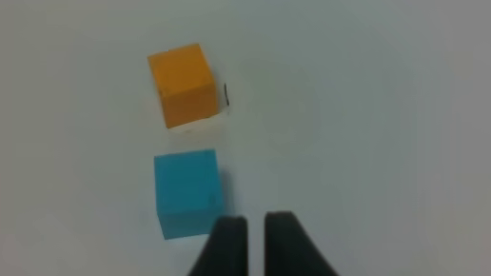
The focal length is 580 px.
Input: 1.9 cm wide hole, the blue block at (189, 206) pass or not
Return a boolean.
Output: False
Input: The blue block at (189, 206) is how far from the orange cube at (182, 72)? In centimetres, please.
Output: 10 cm
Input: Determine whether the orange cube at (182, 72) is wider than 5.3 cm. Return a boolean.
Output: False
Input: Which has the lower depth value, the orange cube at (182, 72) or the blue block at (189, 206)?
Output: The blue block
